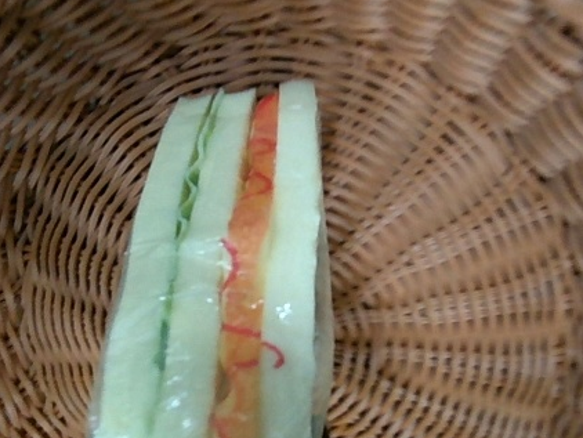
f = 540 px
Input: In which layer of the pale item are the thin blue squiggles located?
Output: The thin squiggles are red rather than blue, and they lie along the orange layer.
Input: How far does the basket located at (503, 160) lie from the point of view of this shot (inches)? Roughly is fine.
Output: 7 inches
Input: When you look at this photo, can you tell me which of the two, point (293, 239) or point (394, 113), is positioned farther away from the camera that took it?
Output: Point (394, 113)
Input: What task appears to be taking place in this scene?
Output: Picking up or placing a sandwich
Input: Based on this photo, what's the distance between the basket located at (503, 160) and point (293, 239) (inches)? Roughly is fine.
Output: 4 inches
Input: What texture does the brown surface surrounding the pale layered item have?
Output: Woven, wicker-like
